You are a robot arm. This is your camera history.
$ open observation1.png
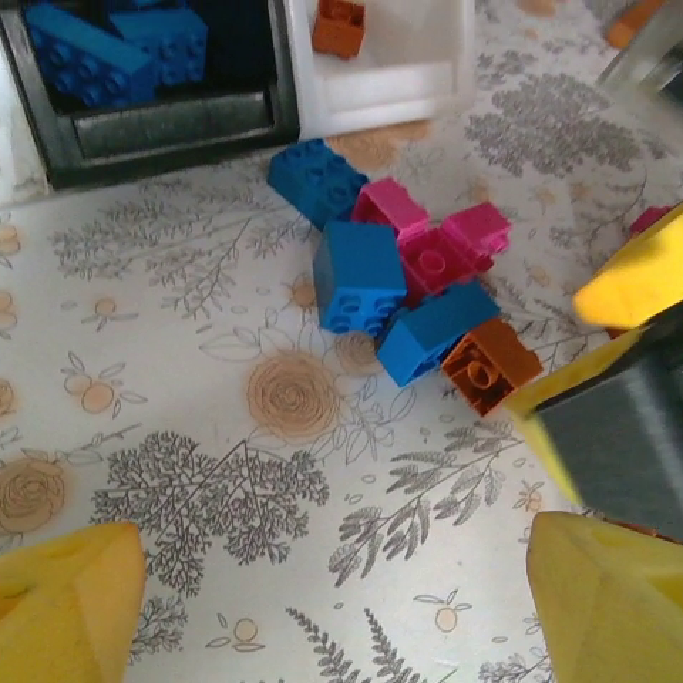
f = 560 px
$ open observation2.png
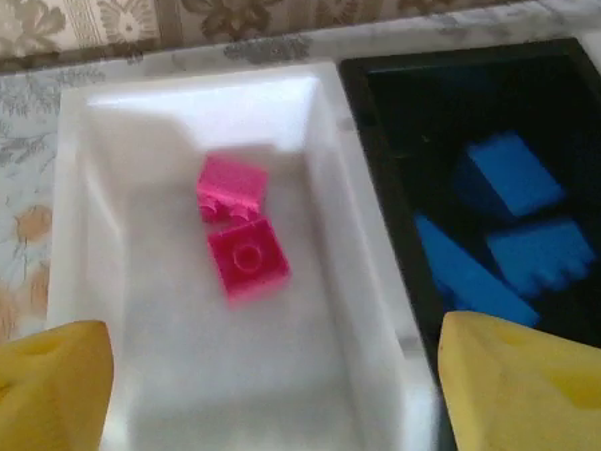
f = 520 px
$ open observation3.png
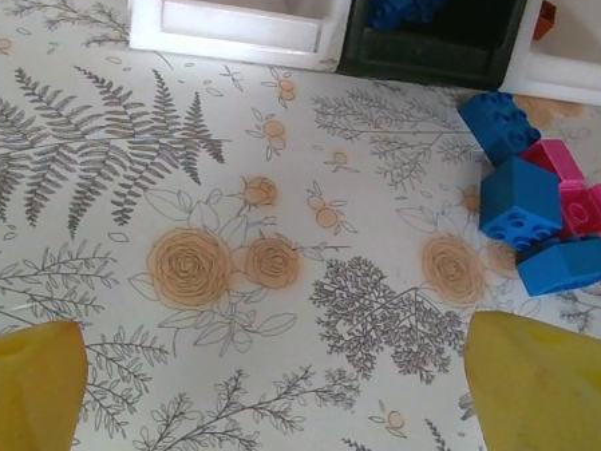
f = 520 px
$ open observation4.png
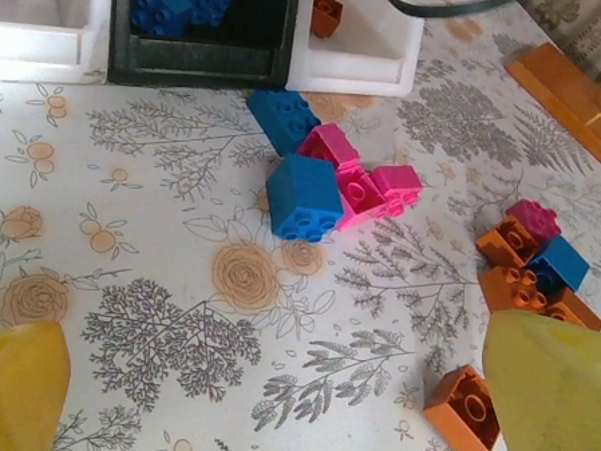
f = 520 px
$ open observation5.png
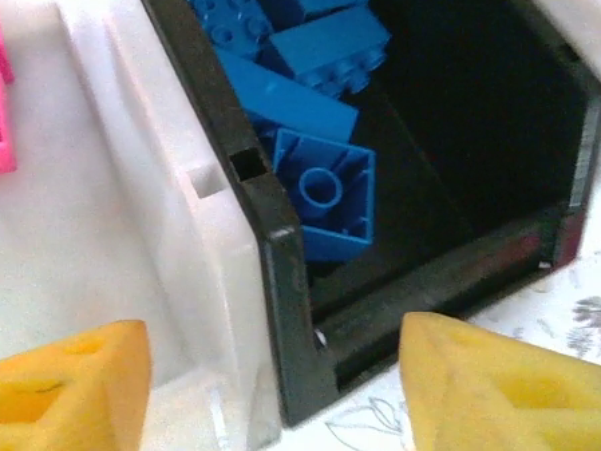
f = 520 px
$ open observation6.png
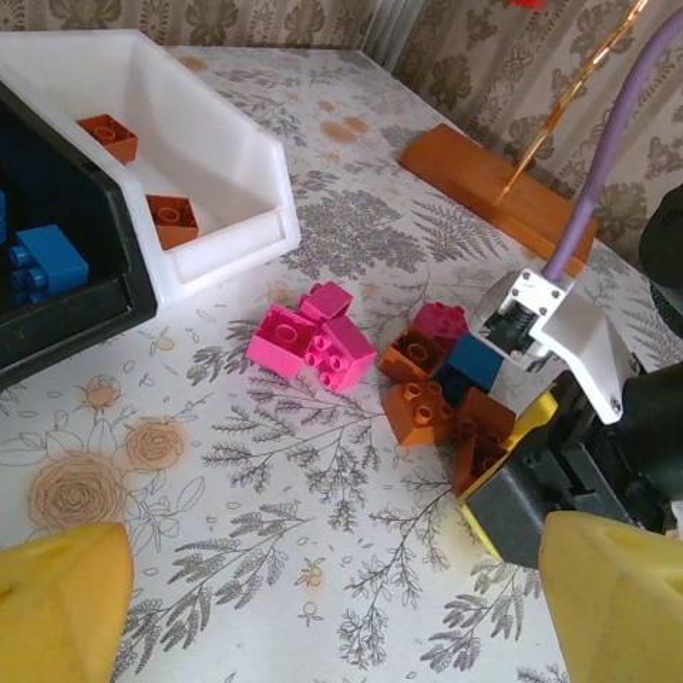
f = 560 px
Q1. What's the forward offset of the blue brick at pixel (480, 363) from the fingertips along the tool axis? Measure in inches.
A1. 9.5 inches.

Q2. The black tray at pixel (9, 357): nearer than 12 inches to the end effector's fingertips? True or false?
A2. True.

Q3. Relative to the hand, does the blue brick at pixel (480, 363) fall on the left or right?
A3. Right.

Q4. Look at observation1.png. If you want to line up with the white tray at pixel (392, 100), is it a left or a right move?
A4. Right.

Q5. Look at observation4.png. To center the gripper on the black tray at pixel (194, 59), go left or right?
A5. Left.

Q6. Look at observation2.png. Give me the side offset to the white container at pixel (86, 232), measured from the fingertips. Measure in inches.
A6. 2.8 inches left.

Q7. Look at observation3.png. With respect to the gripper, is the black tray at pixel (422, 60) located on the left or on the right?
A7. Right.

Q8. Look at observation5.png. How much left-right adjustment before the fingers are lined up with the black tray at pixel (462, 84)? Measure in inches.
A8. 2.8 inches right.

